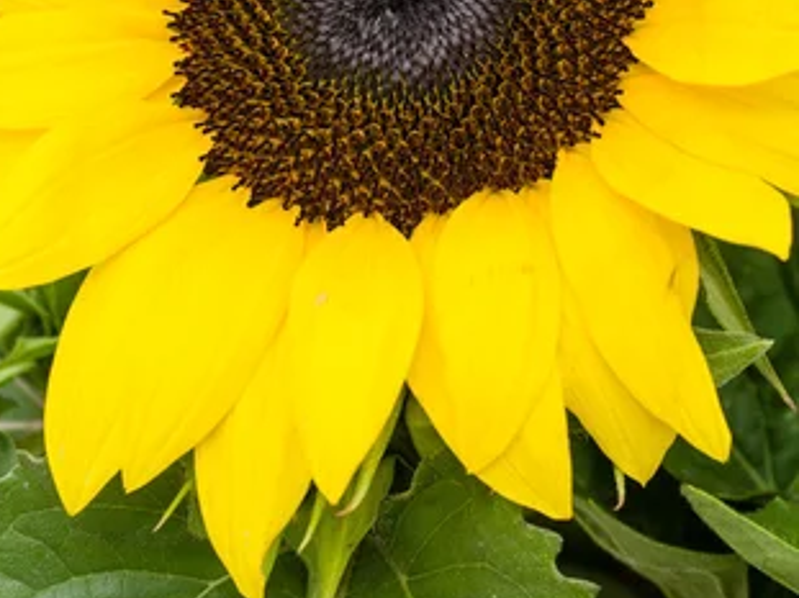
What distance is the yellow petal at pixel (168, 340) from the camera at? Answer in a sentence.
It's about 46.9 cm away.
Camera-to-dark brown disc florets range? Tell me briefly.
Approximately 49.7 cm.
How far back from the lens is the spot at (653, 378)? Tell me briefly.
About 44.5 cm from the camera.
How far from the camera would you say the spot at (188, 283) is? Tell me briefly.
Roughly 47.5 cm from the viewpoint.
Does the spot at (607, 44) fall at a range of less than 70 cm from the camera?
yes
